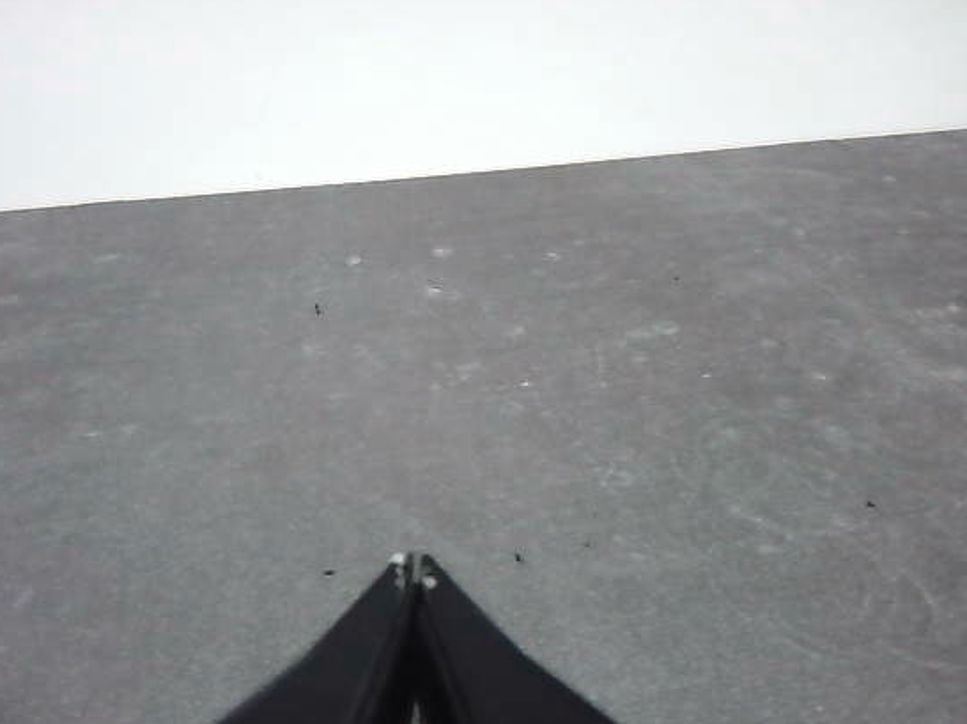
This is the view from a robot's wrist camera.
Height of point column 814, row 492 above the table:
0.0 cm
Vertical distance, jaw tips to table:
12.2 cm
